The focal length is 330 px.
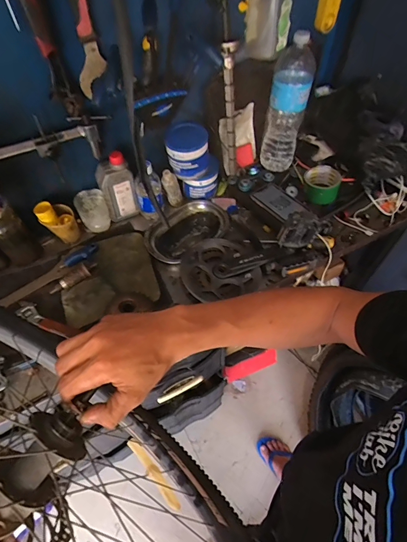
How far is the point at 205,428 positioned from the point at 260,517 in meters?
0.36

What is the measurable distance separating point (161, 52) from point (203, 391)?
96.0 cm

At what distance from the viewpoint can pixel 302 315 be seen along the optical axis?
1.326ft

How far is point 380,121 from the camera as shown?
32.61 inches

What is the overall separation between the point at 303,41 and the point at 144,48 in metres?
0.35

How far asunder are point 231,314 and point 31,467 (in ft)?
0.83

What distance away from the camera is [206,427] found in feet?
4.50

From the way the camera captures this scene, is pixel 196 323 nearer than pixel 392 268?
Yes

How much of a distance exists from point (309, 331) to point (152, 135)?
59.4cm

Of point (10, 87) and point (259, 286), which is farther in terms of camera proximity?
point (259, 286)

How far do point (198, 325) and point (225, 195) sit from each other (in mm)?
633

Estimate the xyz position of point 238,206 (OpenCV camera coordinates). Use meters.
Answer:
(0.097, -0.177, 0.910)

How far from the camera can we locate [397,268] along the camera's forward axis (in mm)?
1048

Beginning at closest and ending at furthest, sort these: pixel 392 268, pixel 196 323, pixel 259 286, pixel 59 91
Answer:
pixel 196 323, pixel 59 91, pixel 259 286, pixel 392 268

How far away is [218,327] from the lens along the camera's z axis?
378 millimetres

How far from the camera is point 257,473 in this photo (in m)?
1.29

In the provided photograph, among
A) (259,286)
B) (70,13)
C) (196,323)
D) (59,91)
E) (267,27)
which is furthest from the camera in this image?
(259,286)

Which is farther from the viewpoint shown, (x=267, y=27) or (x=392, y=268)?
(x=392, y=268)

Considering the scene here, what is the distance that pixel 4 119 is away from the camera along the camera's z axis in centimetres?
61.5

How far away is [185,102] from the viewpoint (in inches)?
29.63

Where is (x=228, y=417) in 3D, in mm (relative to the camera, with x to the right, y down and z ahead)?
(105, 618, 1392)

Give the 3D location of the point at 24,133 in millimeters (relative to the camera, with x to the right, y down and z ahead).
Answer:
(-348, -267, 639)

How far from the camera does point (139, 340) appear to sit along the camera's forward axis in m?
0.34
